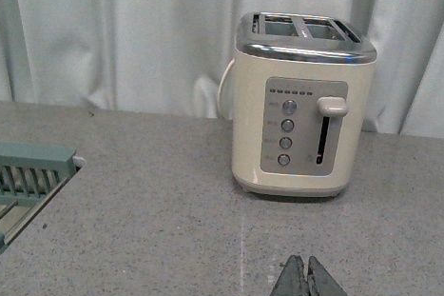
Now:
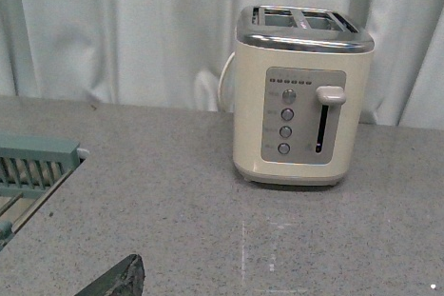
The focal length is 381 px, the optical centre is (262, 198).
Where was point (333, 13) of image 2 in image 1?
[334, 21]
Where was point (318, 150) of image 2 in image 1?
[318, 162]
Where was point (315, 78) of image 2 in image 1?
[316, 89]
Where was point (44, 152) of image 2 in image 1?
[39, 160]
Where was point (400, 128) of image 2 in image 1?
[402, 137]
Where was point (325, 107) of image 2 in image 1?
[326, 118]
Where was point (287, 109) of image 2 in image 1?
[287, 120]
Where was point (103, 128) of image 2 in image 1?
[100, 134]
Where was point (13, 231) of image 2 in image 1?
[6, 243]
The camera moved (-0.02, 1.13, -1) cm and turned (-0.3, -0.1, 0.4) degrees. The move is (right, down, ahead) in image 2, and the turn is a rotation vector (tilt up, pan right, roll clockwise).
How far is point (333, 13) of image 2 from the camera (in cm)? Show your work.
Match in image 1: (334, 21)
Lens distortion: small
With the camera's turn undone = (334, 21) rotated by (0.3, 0.1, -0.4) degrees = (334, 18)
Shift in y = 18 - 13 = 5 px, too small to triangulate
Depth: about 53.9 cm
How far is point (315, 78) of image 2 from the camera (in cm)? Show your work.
Match in image 1: (316, 89)
Lens distortion: small
With the camera's turn undone = (316, 89) rotated by (0.3, 0.1, -0.4) degrees = (316, 86)
Shift in y = 86 - 78 = 8 px, too small to triangulate
Depth: about 40.1 cm
